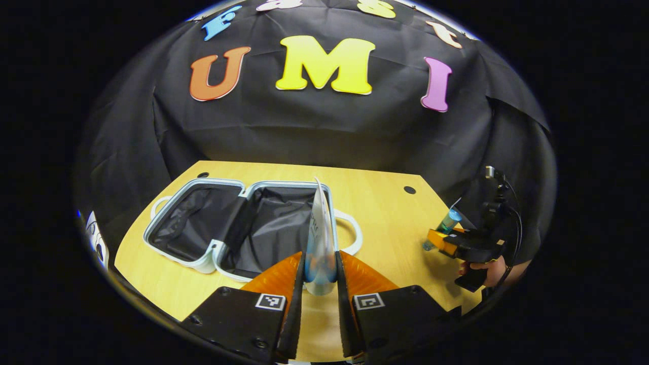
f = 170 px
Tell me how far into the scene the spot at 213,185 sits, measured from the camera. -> About 422 mm
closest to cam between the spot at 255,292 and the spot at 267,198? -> The spot at 255,292
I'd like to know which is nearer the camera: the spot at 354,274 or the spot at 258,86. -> The spot at 354,274
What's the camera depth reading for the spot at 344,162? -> About 651 mm
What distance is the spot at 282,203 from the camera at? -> About 441 mm
